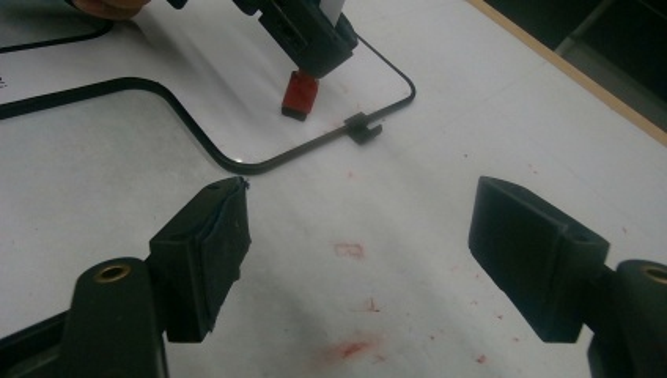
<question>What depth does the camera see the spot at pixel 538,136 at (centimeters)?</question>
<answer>Estimated at 28 cm.</answer>
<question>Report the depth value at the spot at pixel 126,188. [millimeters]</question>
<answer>It's about 150 mm away.</answer>
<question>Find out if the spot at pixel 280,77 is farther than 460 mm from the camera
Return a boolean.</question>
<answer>false</answer>
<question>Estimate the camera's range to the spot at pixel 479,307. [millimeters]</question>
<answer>I'd say 172 mm.</answer>
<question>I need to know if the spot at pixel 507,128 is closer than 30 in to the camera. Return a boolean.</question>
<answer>true</answer>
